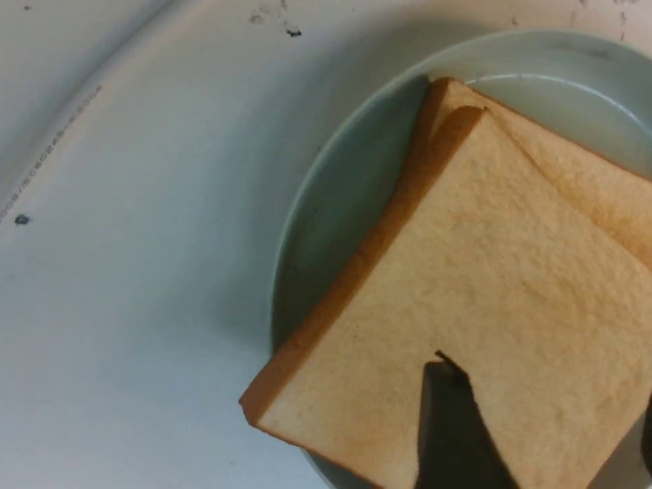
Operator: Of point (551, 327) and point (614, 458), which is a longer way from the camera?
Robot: I think point (614, 458).
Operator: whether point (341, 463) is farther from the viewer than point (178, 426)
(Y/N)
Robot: N
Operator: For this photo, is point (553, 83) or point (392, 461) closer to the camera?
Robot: The nearer one is point (392, 461).
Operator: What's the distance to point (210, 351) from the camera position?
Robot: It's roughly 203 mm from the lens.
